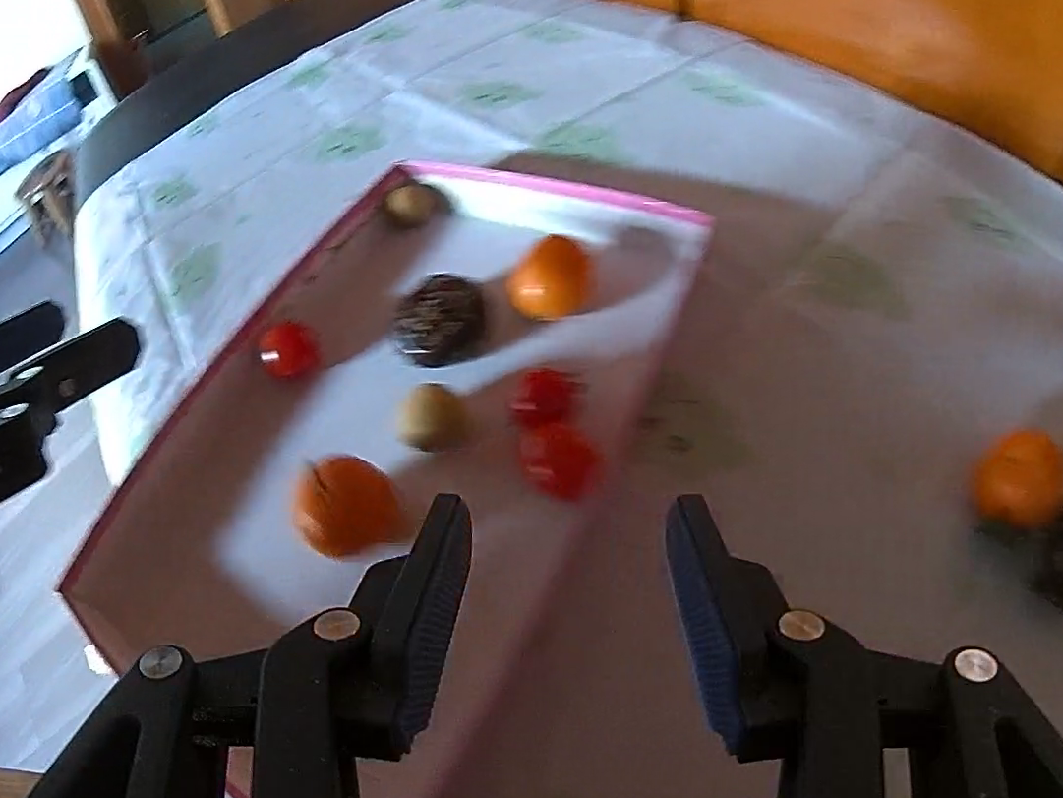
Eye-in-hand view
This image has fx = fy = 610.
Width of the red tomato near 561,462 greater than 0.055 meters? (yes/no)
No
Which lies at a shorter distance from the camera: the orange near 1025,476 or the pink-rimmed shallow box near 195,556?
The orange
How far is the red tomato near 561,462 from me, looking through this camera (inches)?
About 8.2 inches
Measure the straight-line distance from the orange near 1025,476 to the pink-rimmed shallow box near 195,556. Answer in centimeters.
About 33.9 centimeters
